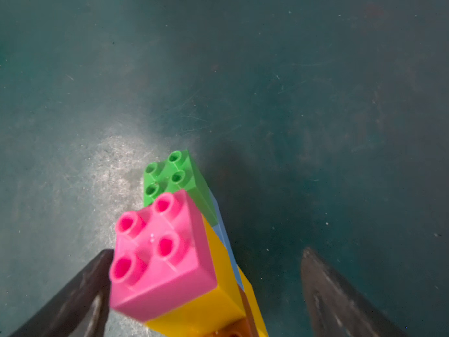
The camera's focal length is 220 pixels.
For alignment with the green brick at 170,175, the direction of travel is left.
Ignoring sideways offset, the green brick at 170,175 is ahead of the fingertips along the gripper's pointing direction by 42 millimeters.
Distance from the fingertips to the pink brick at 161,272: 28 millimeters.
